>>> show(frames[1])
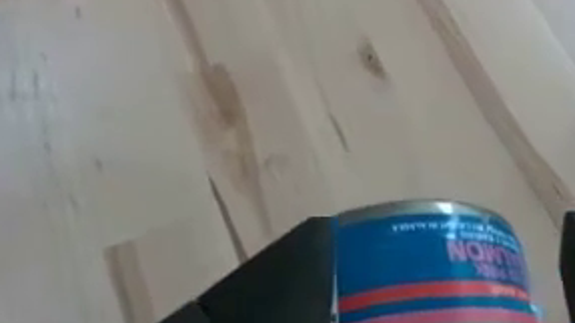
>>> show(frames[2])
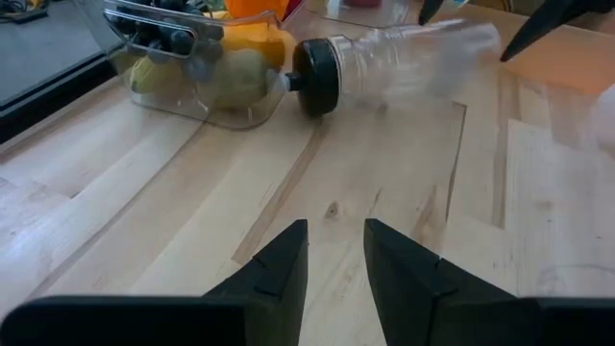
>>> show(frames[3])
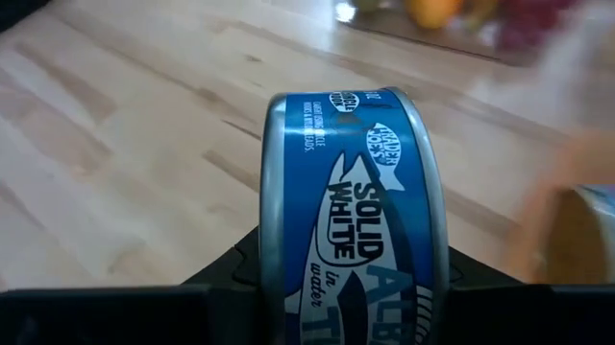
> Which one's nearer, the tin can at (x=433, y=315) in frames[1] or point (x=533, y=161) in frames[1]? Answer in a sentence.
The tin can at (x=433, y=315) in frames[1] is closest.
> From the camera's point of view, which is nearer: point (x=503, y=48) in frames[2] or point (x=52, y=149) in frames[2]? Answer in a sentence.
Pretty sure it's point (x=52, y=149) in frames[2].
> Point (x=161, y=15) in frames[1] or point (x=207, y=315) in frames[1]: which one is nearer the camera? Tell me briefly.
Point (x=207, y=315) in frames[1], by the look of it.
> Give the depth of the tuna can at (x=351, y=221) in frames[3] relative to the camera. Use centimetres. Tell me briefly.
5.5 centimeters, roughly.
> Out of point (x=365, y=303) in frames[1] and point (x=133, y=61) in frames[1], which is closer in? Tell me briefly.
point (x=365, y=303) in frames[1]
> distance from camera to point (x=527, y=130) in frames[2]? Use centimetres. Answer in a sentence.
The camera is 32.1 centimeters from point (x=527, y=130) in frames[2].
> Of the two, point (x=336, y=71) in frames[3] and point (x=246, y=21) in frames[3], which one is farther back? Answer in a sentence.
Point (x=246, y=21) in frames[3], it's more distant.
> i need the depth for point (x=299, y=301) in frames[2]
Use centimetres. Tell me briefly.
Depth: 8.0 centimeters.
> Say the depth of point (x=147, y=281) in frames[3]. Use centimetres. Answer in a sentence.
It's roughly 24.4 centimeters from the lens.
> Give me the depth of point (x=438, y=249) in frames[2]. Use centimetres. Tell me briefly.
About 22.5 centimeters from the camera.
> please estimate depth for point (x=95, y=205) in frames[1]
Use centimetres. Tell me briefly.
Depth: 26.2 centimeters.
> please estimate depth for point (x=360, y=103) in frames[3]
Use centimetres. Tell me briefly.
Depth: 7.2 centimeters.
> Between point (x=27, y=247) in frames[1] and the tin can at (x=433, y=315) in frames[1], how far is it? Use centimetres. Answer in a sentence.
That's roughly 16.1 centimeters.
